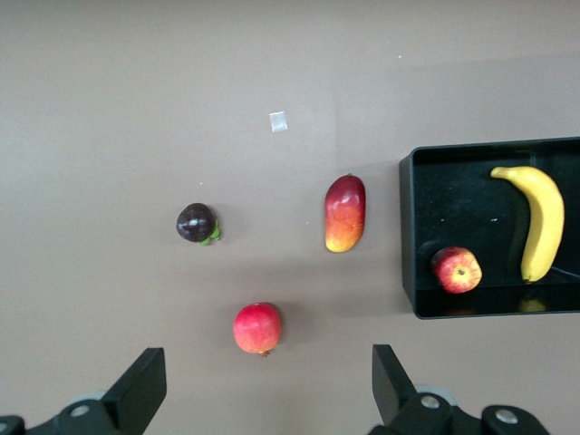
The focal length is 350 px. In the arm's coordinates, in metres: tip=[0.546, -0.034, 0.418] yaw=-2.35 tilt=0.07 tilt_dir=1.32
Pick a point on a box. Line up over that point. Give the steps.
Box: at (407, 231)
Going straight down, the gripper lands at: (302, 227)
Offset right in the picture ≈ 0.160 m
Offset up in the picture ≈ -0.002 m
Picture right, in the arm's axes = (cos(yaw), sin(yaw)) = (cos(-2.35), sin(-2.35)) = (-0.703, -0.711)
Picture up, in the arm's axes = (-sin(yaw), cos(yaw)) = (0.711, -0.703)
Move = offset right × picture right + offset up × picture up = 0.160 × (-0.703, -0.711) + (-0.002) × (0.711, -0.703) = (-0.114, -0.112) m
Target = tip + move = (0.546, -0.034) + (-0.114, -0.112) = (0.432, -0.146) m
Distance to move = √((-0.114)² + (-0.112)²) = 0.160 m
Lined up to begin with (within 0.02 m)? 0.160 ≥ 0.02, so no
